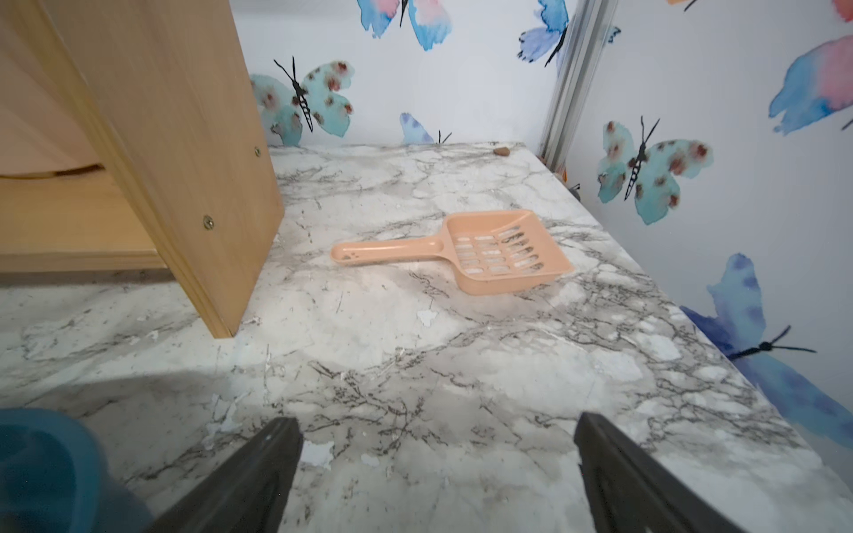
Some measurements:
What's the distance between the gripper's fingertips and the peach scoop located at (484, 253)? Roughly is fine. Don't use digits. twenty centimetres
